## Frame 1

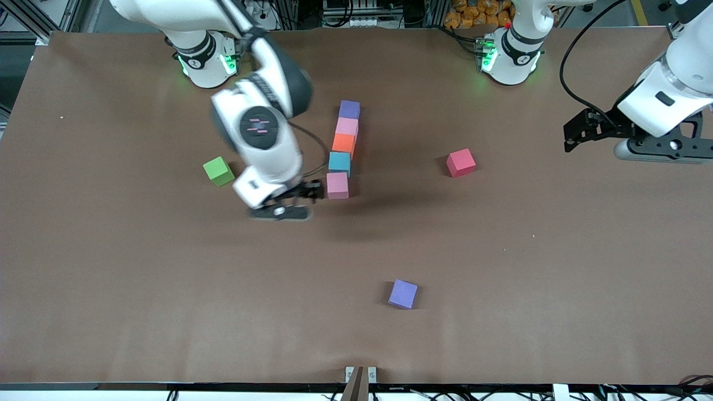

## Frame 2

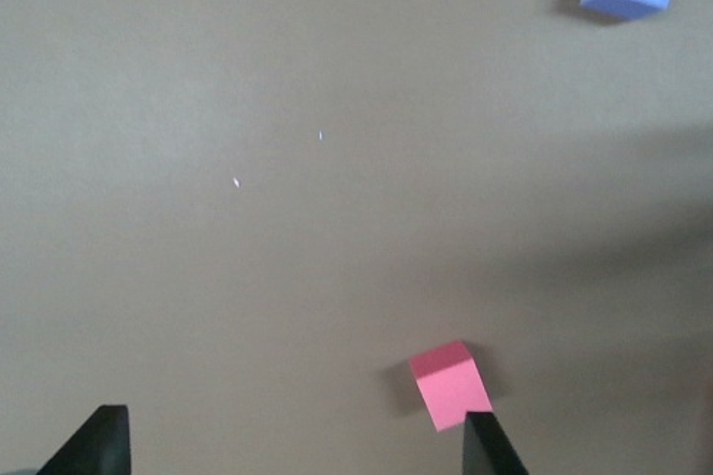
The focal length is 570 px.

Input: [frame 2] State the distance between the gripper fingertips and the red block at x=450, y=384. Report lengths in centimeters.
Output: 43.1 cm
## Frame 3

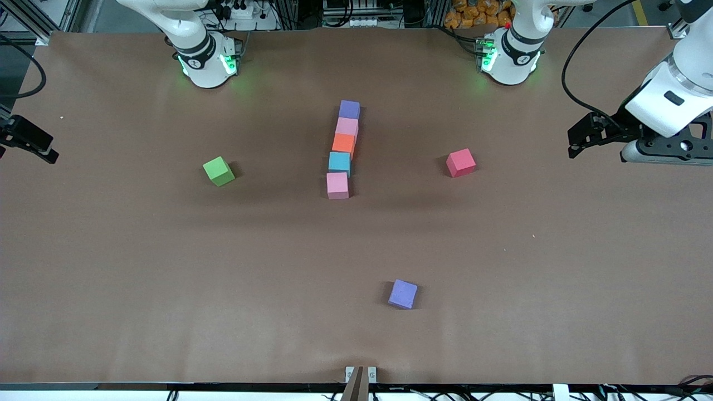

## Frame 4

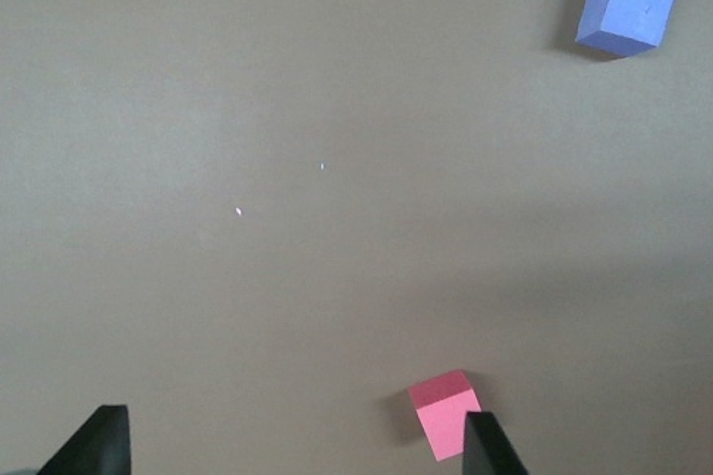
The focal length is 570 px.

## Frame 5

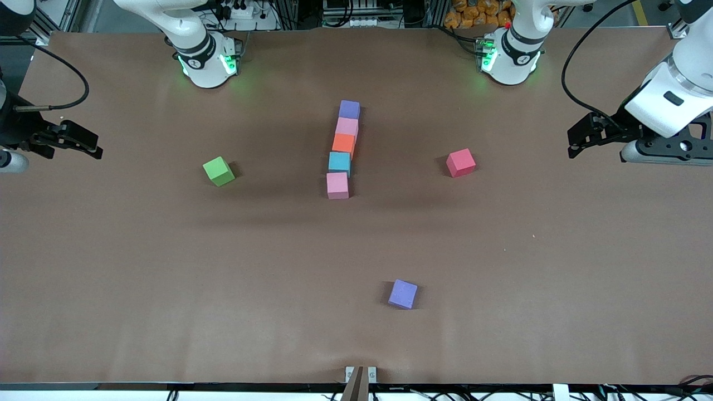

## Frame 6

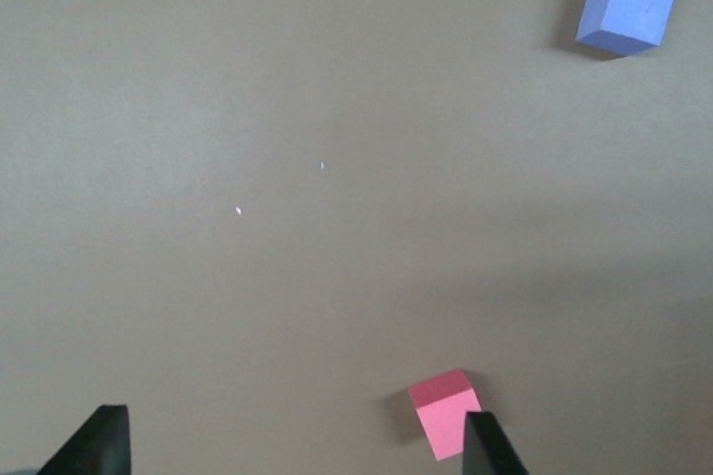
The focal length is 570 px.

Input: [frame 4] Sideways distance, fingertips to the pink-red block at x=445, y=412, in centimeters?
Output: 12.1 cm to the right
